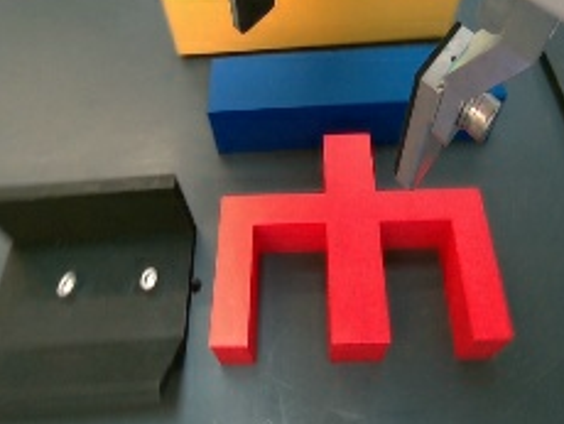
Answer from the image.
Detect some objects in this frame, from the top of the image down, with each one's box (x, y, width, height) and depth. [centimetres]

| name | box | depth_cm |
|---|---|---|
| blue rectangular block | [208, 44, 228, 110] | 25.4 |
| red plastic block | [208, 135, 305, 228] | 22.2 |

